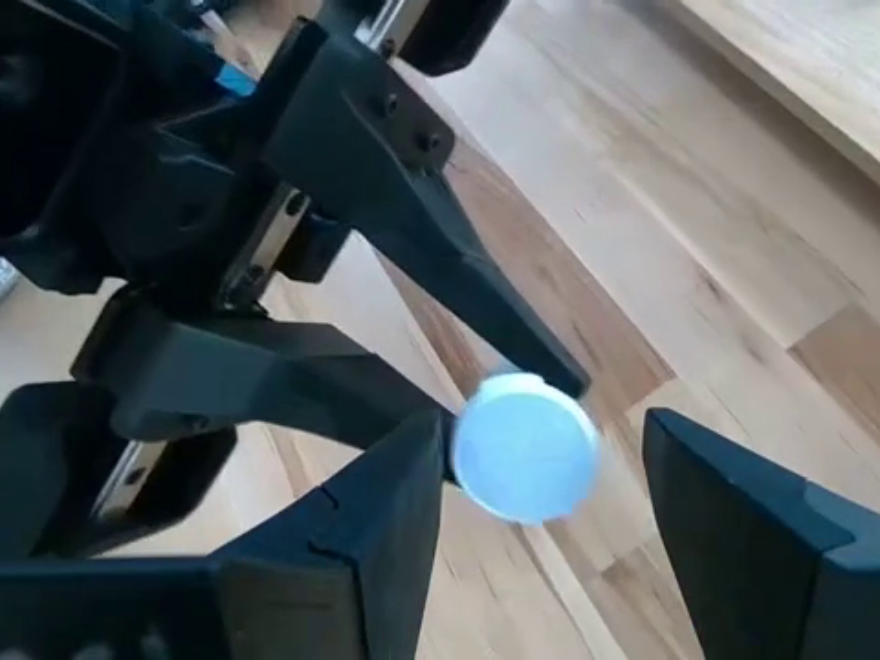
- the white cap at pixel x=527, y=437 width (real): 28 mm
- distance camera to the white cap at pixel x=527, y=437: 109 mm
